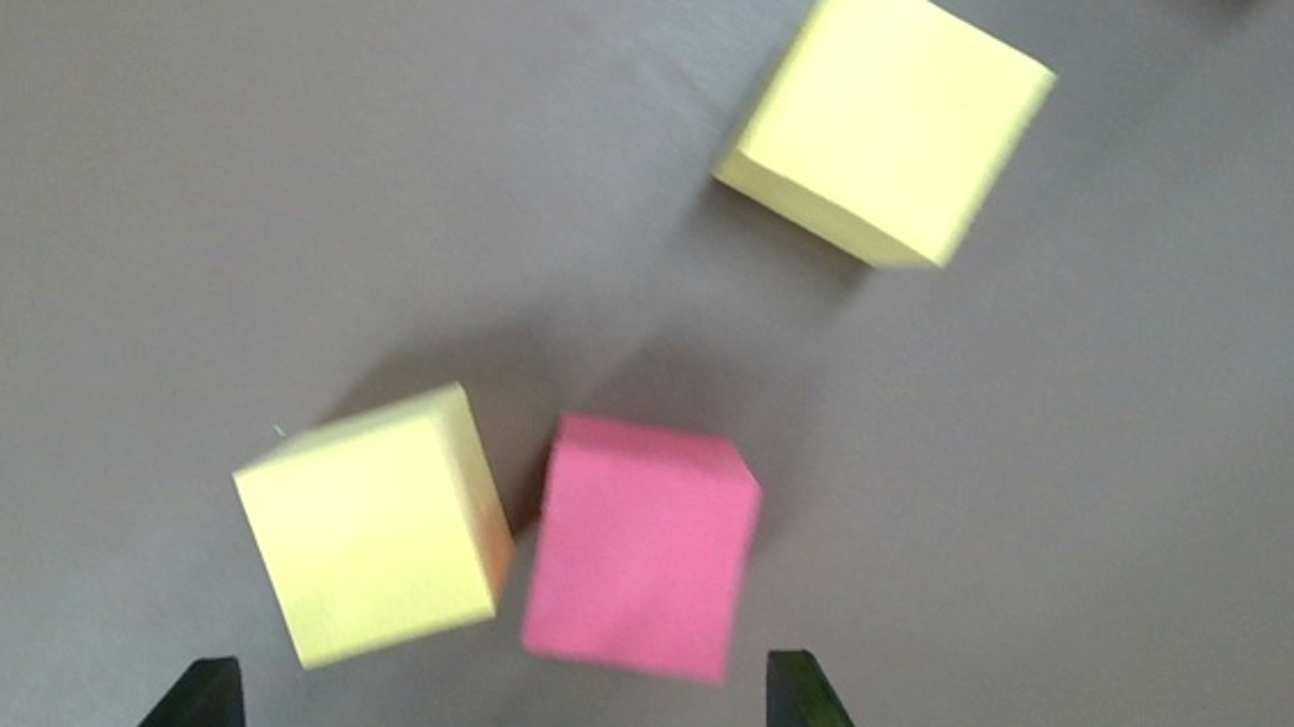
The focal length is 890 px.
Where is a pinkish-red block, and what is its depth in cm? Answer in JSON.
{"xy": [648, 514], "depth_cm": 25.4}
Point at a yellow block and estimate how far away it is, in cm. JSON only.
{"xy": [889, 122], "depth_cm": 23.6}
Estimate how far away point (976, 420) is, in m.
0.303
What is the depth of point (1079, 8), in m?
0.289
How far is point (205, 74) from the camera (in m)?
0.302
